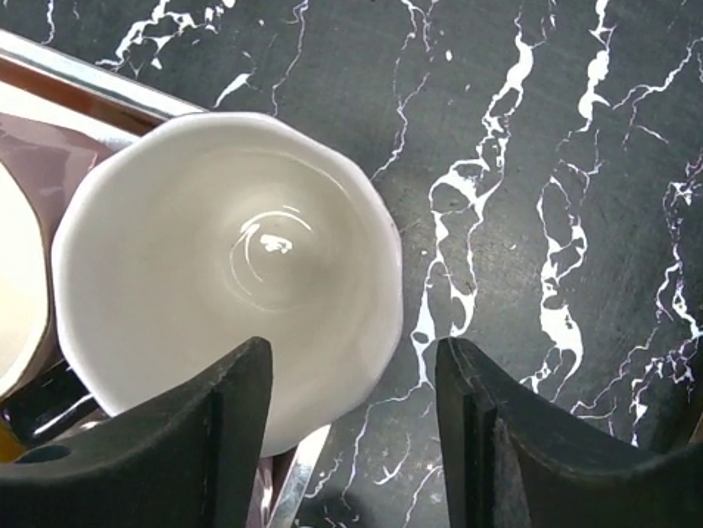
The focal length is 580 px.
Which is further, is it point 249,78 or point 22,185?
point 249,78

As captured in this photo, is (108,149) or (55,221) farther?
(108,149)

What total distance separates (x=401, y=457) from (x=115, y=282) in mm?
163

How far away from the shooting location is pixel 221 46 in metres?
0.244

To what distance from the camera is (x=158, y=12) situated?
242 mm

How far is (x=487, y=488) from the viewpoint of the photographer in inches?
3.33

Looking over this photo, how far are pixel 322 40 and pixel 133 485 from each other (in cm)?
21.6

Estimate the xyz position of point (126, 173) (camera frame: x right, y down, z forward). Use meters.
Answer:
(-0.052, -0.021, 0.139)

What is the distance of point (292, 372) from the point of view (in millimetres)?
168

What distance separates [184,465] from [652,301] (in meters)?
0.239

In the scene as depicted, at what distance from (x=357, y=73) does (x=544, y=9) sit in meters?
0.084

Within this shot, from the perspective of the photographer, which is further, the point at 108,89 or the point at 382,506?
the point at 382,506

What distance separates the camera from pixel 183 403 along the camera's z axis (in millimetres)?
97

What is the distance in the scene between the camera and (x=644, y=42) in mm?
244

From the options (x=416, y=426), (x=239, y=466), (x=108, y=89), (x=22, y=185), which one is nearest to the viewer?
(x=239, y=466)

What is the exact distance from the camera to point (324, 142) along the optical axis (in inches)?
9.76

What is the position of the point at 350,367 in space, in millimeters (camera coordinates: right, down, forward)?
(0, 27, 148)

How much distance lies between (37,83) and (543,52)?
0.683ft

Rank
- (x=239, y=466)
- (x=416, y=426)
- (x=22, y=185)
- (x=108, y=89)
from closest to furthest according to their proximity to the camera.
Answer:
(x=239, y=466)
(x=22, y=185)
(x=108, y=89)
(x=416, y=426)

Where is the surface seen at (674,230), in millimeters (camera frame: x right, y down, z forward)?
(145, -15, 252)

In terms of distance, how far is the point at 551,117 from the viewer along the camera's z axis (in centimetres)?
24.7

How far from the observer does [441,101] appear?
9.69 inches

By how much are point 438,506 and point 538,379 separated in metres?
0.075
